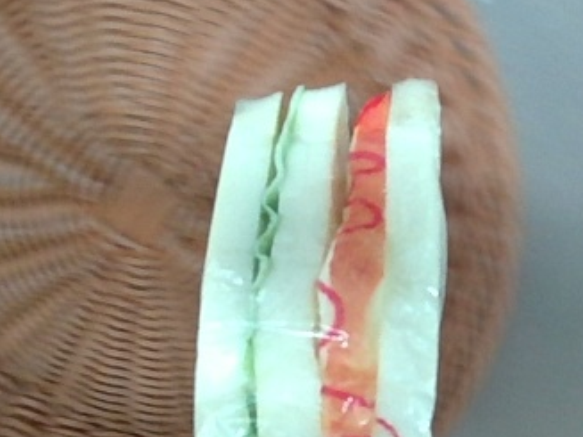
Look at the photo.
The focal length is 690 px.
From this vantage point, how far off is pixel x=302, y=314? In mm, please. No need to be exact.
132

Along the viewing direction, how far away is pixel x=209, y=416? In mm, please. No need to be exact.
129

Is pixel x=526, y=412 nearer to the point the photo was taken from than pixel x=398, y=164? Write 1 for yes and 0 for no.
0

Determine whether pixel x=282, y=268 is located at a distance greater than 310 mm from the camera. Write 1 for yes and 0 for no.
0

Pixel x=328, y=41 is how far from the camera? In mm, please. No need to be exact.
278

What is the depth value of pixel x=525, y=263? In mm, please. No need to be exact.
295

